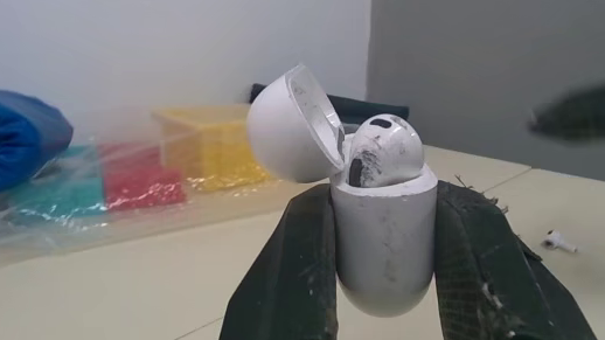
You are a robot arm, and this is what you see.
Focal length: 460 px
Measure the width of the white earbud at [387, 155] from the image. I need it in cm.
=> Looks like 1.3 centimetres.
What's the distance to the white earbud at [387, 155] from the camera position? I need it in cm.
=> Depth: 8.2 centimetres.
